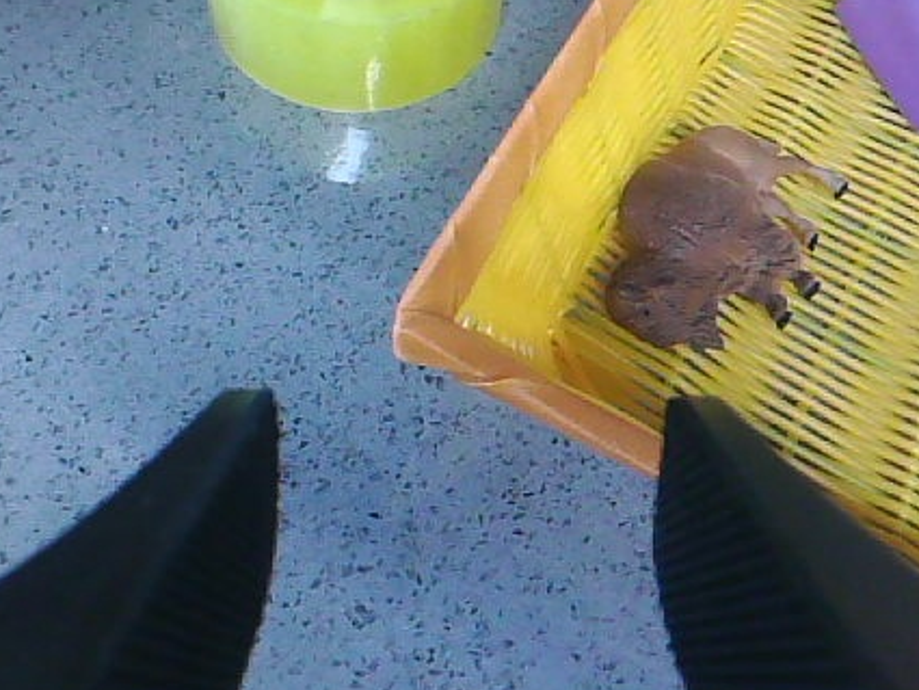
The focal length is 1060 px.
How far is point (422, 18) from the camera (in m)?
0.342
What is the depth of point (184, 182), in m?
0.354
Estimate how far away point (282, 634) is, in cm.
28.8
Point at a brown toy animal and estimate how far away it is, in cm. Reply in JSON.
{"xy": [701, 213], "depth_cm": 31.6}
